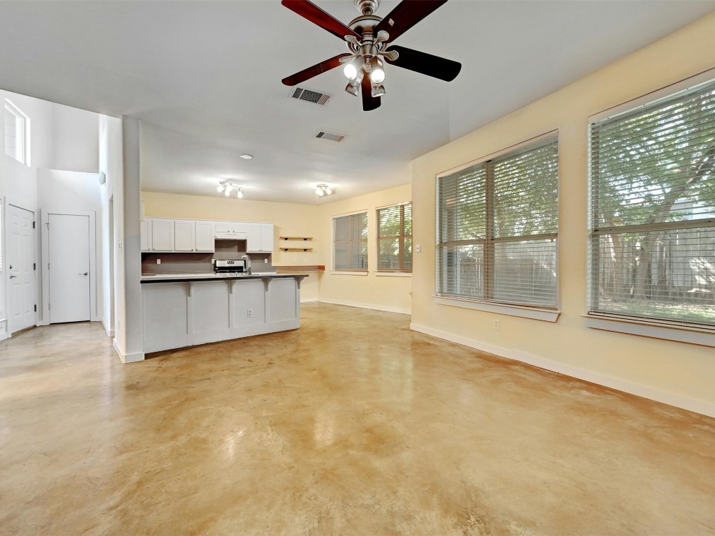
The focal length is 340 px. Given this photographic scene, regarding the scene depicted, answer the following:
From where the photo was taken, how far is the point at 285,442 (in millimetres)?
2168

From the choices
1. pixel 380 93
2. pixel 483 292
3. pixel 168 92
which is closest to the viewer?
pixel 380 93

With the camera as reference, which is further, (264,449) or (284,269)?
(284,269)

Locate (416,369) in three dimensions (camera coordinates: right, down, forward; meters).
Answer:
(0.63, 1.09, 3.67)

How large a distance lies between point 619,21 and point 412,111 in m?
1.86

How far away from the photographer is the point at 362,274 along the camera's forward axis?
8597 millimetres

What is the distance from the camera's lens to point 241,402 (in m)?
2.80

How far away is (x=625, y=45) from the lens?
281cm

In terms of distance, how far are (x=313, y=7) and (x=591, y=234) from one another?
9.88ft

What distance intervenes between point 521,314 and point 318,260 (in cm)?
671

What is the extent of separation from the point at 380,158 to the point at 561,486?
483cm

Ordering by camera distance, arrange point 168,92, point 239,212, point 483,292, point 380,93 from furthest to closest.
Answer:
point 239,212 > point 483,292 > point 168,92 > point 380,93

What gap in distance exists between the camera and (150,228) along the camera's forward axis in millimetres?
7371

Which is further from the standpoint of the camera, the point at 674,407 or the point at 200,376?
the point at 200,376

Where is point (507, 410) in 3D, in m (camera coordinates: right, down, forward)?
(1.16, 1.10, 2.67)

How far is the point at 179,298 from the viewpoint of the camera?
4.46m

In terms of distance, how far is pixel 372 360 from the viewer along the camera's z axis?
4.01 meters

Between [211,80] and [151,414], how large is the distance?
2.92 metres

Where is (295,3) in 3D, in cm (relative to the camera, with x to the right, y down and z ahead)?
(-33, -139, 179)

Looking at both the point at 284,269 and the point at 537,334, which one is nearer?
the point at 537,334

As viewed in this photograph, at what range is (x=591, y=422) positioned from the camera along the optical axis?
2.45m

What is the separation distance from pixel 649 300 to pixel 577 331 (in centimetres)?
66

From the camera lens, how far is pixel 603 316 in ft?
10.3
